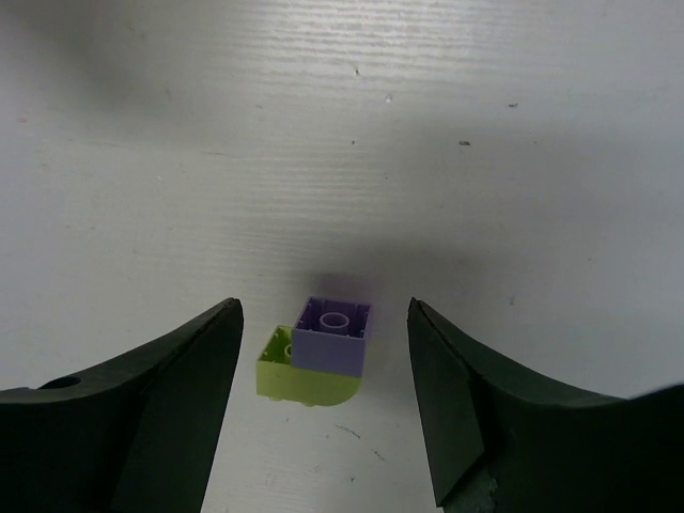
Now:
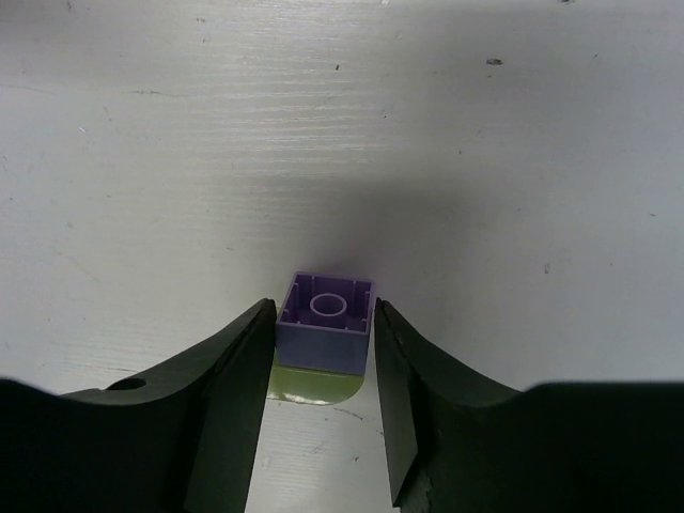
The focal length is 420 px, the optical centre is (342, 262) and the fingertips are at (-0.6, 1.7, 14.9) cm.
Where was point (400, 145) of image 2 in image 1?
[396, 199]
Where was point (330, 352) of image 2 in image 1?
[335, 355]
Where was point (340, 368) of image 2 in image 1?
[342, 370]
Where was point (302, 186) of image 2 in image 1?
[320, 227]
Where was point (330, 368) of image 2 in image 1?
[334, 370]
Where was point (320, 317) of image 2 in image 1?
[328, 328]
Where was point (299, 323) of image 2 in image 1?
[311, 330]
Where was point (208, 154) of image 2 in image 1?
[252, 200]
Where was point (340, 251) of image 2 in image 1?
[345, 281]
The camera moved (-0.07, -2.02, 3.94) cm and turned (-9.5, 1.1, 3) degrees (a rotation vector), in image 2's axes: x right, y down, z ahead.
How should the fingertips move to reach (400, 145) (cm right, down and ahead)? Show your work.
Same point in image 1: (396, 199)
Lens distortion: small
Corrected for the turn = (396, 199) rotated by (9.5, -1.1, -3) degrees = (384, 123)
Shift in y = 123 - 145 = -22 px
Pixels from centre = 123 - 262 = -139 px
Depth = (focal length * move down - pixels from centre * move ahead) / shift = (420 * (-2.02) - (-139) * 3.94) / (-22) = (-848.4 - (-547.66)) / (-22) = -300.74 / (-22) = 13.7 cm
Right of the camera = (x - centre x) * depth / focal length = (400 - 342) * 13.7 / 420 = 1.9 cm
Down from the camera = (y - centre y) * depth / focal length = (145 - 262) * 13.7 / 420 = -3.8 cm
From the fingertips = (right, down, depth) - fingertips = (1.9, -3.8, 13.7) - (-0.6, 1.7, 14.9) = (2.5, -5.5, -1.2) cm
If I closed now, would that point be between the fingertips? no
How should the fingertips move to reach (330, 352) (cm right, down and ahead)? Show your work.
Same point in image 1: (335, 355)
Lens distortion: small
Corrected for the turn = (335, 355) rotated by (9.5, -1.1, -3) degrees = (330, 284)
Shift in y = 284 - 352 = -68 px
Pixels from centre = 284 - 262 = 22 px
Depth = (focal length * move down - pixels from centre * move ahead) / shift = (420 * (-2.02) - 22 * 3.94) / (-68) = (-848.4 - 86.68) / (-68) = -935.08 / (-68) = 13.8 cm
Right of the camera = (x - centre x) * depth / focal length = (330 - 342) * 13.8 / 420 = -0.4 cm
Down from the camera = (y - centre y) * depth / focal length = (352 - 262) * 13.8 / 420 = 3.0 cm
From the fingertips = (right, down, depth) - fingertips = (-0.4, 3.0, 13.8) - (-0.6, 1.7, 14.9) = (0.2, 1.3, -1.1) cm
If I closed now, would that point be between the fingertips? yes
